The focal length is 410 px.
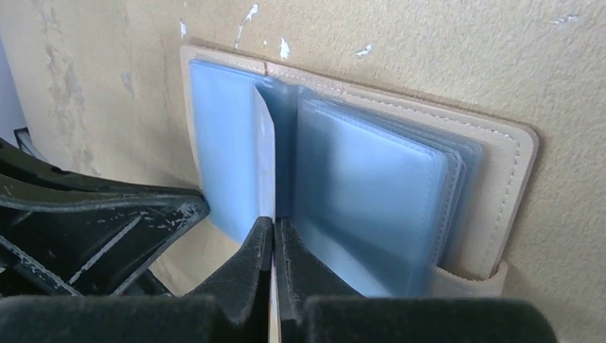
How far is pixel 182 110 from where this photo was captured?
0.224m

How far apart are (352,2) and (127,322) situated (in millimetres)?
122

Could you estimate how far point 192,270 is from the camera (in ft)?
0.950

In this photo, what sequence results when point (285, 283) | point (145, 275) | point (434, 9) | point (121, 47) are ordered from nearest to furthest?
point (285, 283)
point (434, 9)
point (121, 47)
point (145, 275)

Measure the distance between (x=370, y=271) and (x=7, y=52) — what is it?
0.527 m

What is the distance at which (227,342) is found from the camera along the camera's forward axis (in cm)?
4.4

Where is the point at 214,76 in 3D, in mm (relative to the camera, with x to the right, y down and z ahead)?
(-40, -42, 179)

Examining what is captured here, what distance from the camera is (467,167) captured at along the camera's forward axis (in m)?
0.117

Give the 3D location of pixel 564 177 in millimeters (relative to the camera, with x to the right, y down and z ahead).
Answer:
(65, 2, 105)

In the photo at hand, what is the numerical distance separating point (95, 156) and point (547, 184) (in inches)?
14.16

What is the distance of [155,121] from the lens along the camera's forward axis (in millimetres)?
252

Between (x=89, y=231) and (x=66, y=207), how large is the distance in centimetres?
1.8

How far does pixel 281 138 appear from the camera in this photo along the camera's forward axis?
0.530 ft

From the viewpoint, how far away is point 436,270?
5.09 inches

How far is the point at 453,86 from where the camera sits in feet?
0.383

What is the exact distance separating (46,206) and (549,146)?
0.641 feet

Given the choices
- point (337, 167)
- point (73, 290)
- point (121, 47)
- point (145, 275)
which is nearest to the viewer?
point (337, 167)

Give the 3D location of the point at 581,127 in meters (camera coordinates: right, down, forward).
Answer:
(0.065, -0.010, 0.099)

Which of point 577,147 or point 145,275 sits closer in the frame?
point 577,147

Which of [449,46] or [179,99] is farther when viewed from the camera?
[179,99]

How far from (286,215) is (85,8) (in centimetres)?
21.7

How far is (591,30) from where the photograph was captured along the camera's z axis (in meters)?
0.092

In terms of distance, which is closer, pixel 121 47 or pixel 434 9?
pixel 434 9
